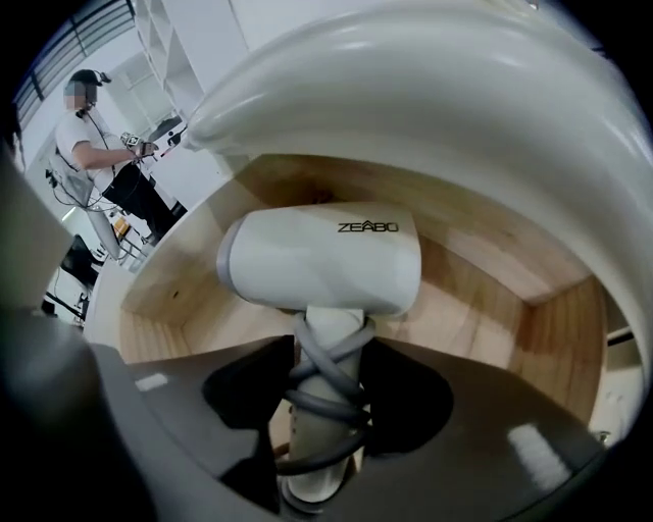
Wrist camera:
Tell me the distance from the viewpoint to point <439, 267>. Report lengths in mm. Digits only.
120

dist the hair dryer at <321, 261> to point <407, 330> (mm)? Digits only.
89

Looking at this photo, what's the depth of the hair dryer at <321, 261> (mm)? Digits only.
77

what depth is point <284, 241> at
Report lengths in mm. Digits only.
82

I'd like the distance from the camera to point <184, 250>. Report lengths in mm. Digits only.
111

